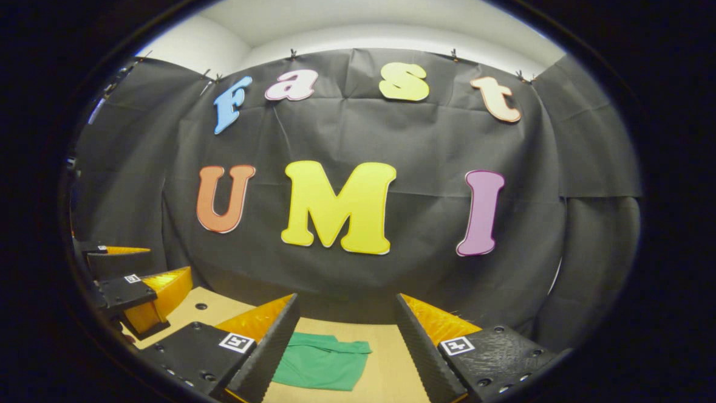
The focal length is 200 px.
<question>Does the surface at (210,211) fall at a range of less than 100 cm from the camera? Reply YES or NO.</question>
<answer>YES</answer>
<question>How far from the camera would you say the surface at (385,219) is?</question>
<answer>57.3 cm</answer>
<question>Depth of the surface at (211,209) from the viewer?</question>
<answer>60.3 cm</answer>
